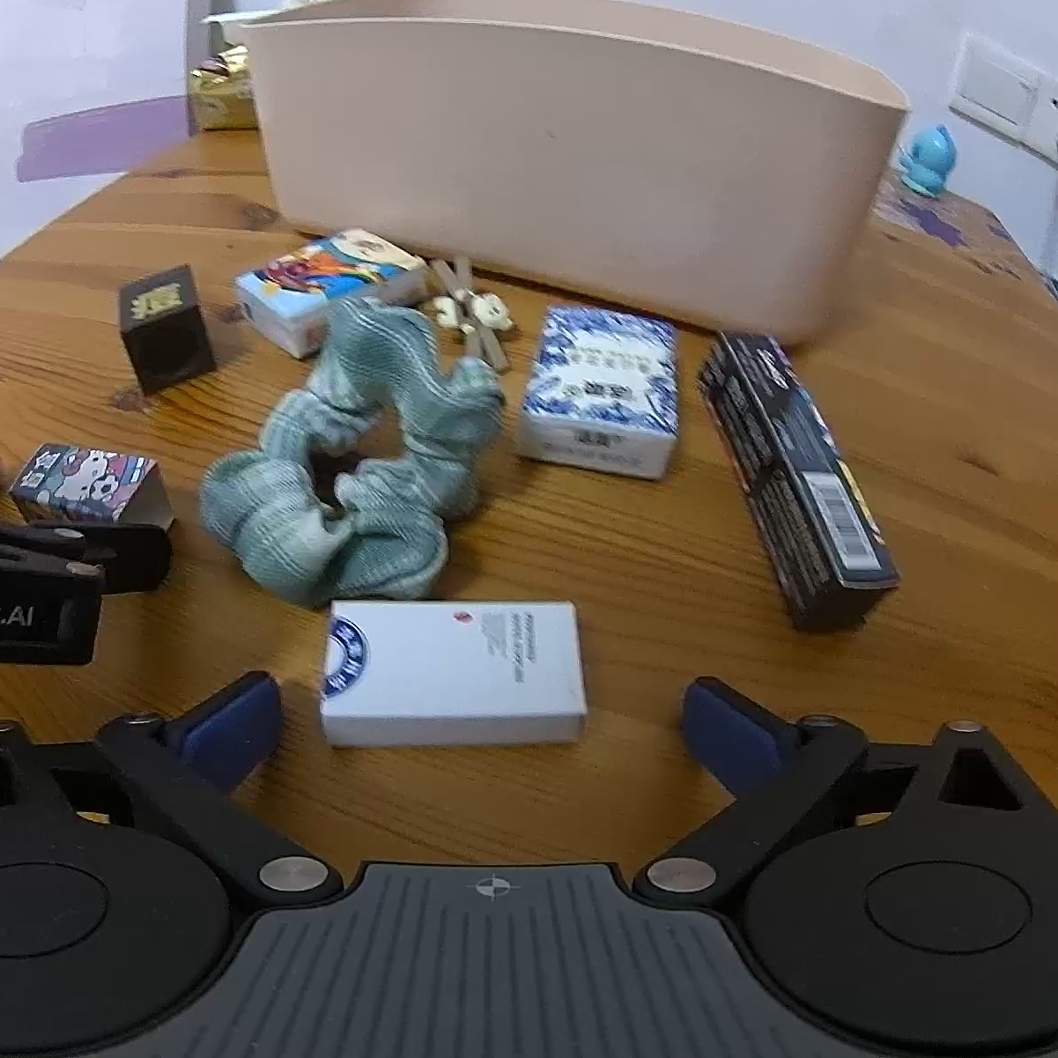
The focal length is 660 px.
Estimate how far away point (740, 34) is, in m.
0.283
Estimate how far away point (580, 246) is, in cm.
24.2
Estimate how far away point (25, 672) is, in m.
0.153
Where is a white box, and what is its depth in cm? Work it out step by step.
Location: (453, 675)
Opposite edges: (323, 674), (583, 674)
Apparent size = 583 − 323 = 260 px
Physical size ≈ 5.9 cm
Depth = focal length × physical size ÷ apparent size = 660 × 5.9 ÷ 260 = 15.0 cm
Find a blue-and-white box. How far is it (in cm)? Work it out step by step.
Location: (602, 388)
Opposite edges: (530, 377), (677, 404)
Apparent size = √((677 − 530)² + (404 − 377)²) = 149 px
Physical size ≈ 4.7 cm
Depth = focal length × physical size ÷ apparent size = 660 × 4.7 ÷ 149 = 20.8 cm
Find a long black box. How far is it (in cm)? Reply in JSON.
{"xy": [796, 477], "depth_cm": 17.5}
